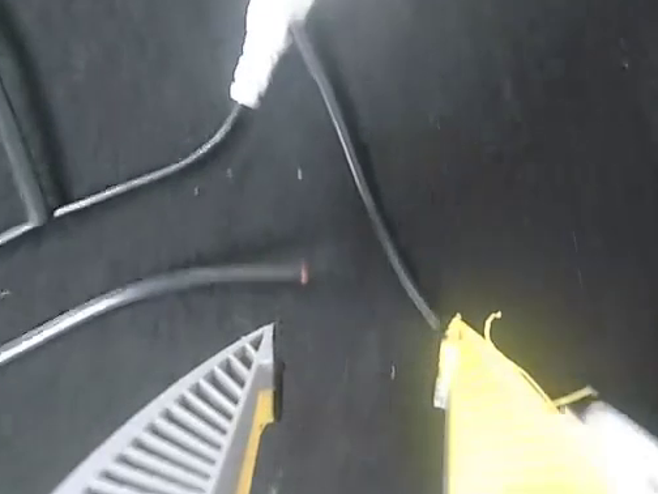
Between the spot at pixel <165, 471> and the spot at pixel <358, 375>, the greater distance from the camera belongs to the spot at pixel <358, 375>.
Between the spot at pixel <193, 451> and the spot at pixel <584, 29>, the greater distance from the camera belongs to the spot at pixel <584, 29>.
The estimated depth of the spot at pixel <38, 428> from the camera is 172 mm.
